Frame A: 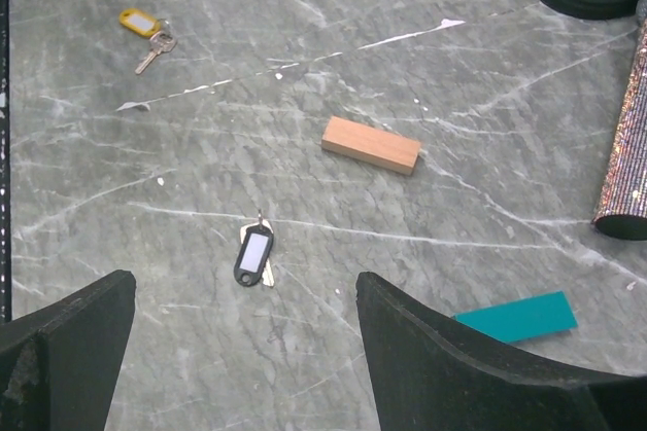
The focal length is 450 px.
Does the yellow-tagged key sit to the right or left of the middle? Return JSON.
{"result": "left"}
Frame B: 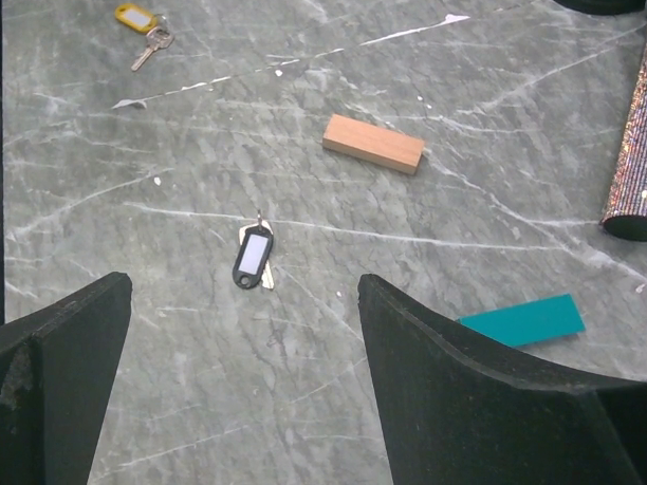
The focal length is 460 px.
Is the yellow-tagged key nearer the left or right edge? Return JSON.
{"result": "left"}
